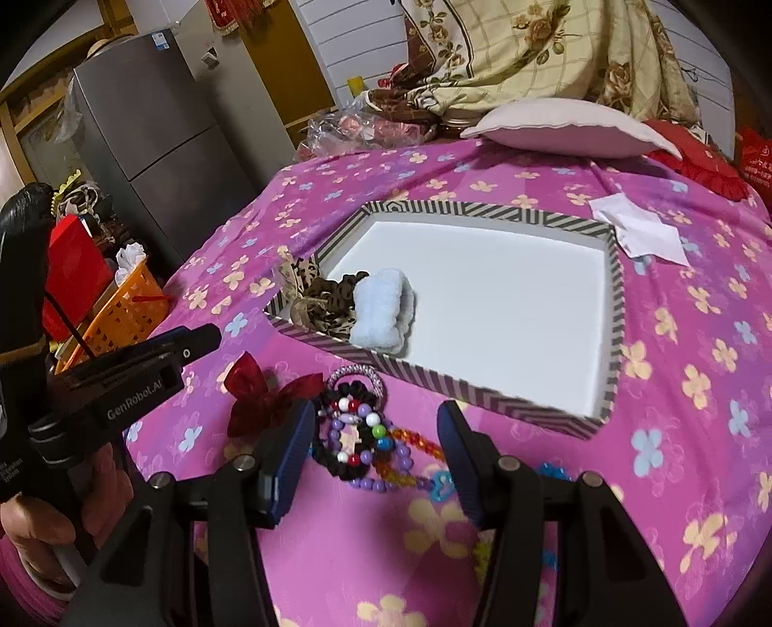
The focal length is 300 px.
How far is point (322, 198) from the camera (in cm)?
58.1
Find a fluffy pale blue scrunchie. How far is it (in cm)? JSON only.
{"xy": [381, 309], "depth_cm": 24.3}
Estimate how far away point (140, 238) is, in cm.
105.8
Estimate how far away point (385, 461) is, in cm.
19.4
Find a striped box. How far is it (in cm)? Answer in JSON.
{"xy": [617, 308], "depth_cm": 17.8}
